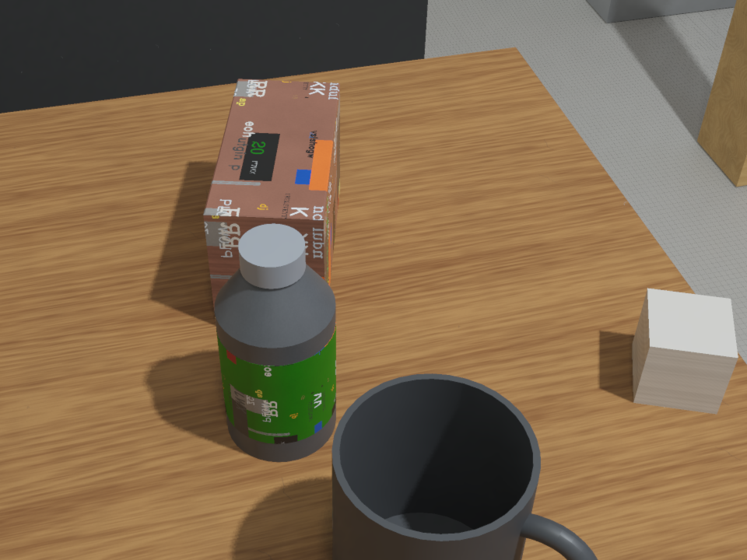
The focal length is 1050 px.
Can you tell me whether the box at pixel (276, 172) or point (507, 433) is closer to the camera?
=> Point (507, 433)
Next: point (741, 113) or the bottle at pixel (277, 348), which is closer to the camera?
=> The bottle at pixel (277, 348)
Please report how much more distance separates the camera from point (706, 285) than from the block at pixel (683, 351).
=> Roughly 112.2 centimetres
